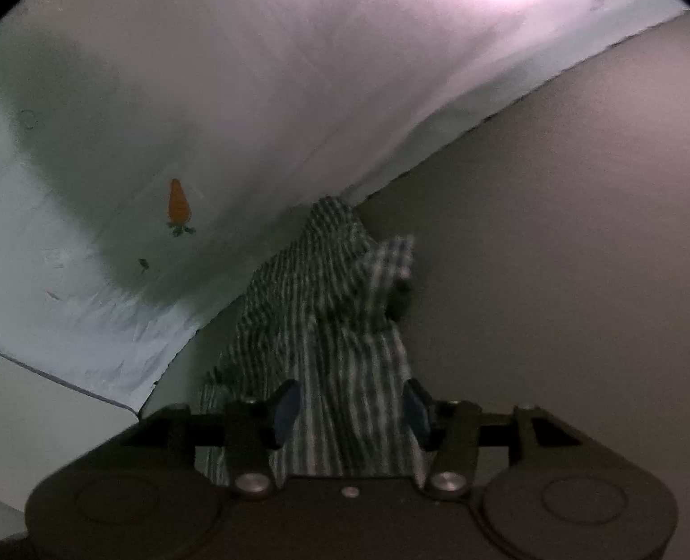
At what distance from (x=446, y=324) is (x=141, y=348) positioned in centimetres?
60.3

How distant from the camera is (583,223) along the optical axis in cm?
17.7

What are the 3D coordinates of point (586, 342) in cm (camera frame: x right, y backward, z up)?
(13.5, -14.8, -3.3)

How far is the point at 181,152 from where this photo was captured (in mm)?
271

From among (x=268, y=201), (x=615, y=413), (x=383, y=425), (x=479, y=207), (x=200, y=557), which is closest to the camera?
(x=200, y=557)

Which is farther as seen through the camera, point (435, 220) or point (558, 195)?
point (435, 220)

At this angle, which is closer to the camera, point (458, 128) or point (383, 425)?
point (383, 425)

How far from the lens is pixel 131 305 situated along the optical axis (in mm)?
460

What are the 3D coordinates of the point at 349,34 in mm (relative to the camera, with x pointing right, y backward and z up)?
(2, -200, 185)

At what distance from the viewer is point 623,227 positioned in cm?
15.3

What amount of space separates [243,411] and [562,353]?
0.17 m

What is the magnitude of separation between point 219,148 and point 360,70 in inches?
5.61

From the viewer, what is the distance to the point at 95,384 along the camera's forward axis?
62.5 centimetres

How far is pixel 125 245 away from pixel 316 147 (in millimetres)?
276

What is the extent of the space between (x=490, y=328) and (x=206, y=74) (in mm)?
286

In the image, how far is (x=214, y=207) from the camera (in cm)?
33.2

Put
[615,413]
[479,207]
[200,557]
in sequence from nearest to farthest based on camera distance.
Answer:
[200,557], [615,413], [479,207]

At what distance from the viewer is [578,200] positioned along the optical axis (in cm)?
18.4

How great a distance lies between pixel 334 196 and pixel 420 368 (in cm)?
19.8

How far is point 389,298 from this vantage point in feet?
0.76

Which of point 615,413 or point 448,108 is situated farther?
point 448,108

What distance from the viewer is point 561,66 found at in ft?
0.66

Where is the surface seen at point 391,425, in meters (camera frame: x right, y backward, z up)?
(0.027, -0.176, -0.083)
